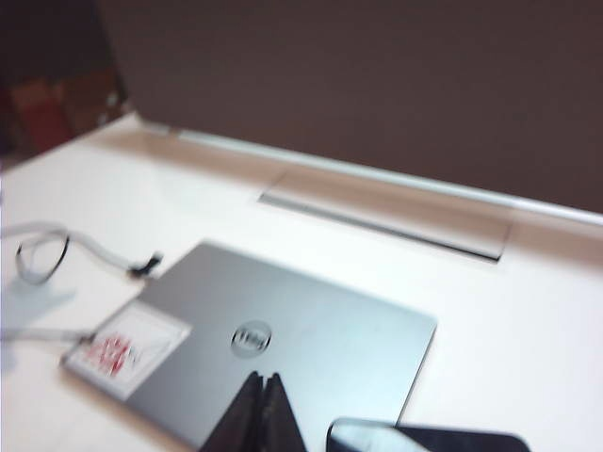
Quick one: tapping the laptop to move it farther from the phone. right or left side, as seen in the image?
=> right
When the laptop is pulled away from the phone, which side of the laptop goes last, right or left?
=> right
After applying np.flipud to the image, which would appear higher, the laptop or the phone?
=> the phone
